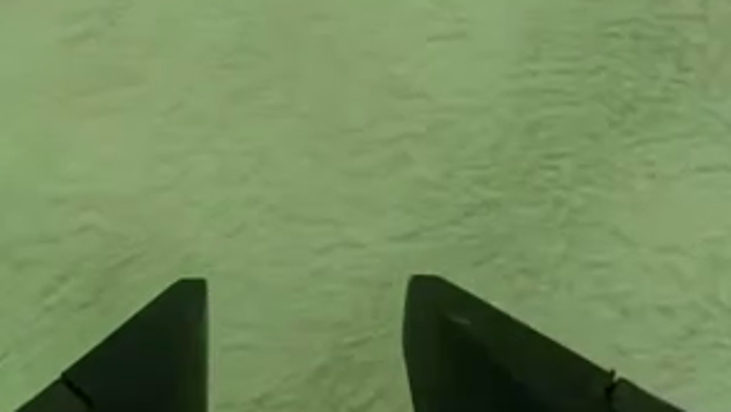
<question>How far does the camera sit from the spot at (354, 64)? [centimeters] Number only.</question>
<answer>14.6</answer>
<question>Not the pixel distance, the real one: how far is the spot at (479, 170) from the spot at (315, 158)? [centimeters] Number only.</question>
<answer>2.9</answer>
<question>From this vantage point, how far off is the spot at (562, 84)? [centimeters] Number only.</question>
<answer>15.0</answer>
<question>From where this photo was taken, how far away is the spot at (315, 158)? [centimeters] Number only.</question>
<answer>14.4</answer>
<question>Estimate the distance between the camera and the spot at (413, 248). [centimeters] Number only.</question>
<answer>14.6</answer>
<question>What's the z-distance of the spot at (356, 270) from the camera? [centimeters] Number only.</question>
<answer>14.5</answer>
